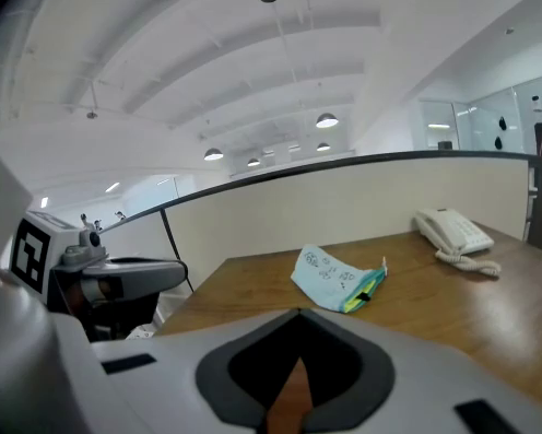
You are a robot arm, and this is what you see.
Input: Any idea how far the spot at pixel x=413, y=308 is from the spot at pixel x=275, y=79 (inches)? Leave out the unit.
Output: 179.4
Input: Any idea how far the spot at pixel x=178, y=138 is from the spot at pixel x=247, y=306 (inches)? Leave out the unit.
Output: 212.0
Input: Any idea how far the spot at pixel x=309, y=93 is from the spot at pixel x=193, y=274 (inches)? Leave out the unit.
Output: 190.2
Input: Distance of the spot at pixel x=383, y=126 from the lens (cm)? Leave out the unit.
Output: 313.3
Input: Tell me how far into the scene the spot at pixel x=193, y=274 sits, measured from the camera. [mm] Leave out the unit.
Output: 736
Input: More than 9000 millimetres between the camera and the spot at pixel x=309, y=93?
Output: No.
